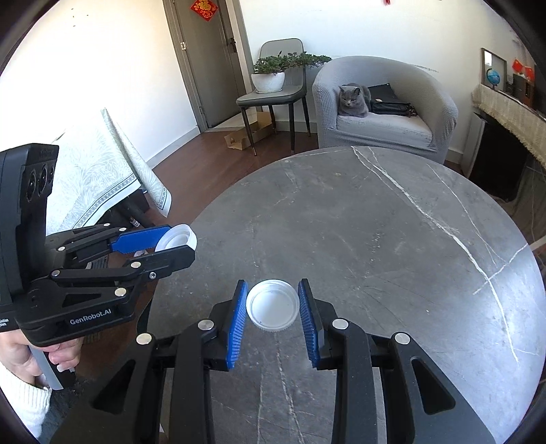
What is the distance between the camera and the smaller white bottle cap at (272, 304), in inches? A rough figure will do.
4in
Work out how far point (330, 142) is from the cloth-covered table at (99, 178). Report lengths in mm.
989mm
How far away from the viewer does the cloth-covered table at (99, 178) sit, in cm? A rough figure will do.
43cm
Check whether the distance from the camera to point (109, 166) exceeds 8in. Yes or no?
Yes
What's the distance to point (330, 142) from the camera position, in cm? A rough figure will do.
96cm
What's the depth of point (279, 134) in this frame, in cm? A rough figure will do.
167cm
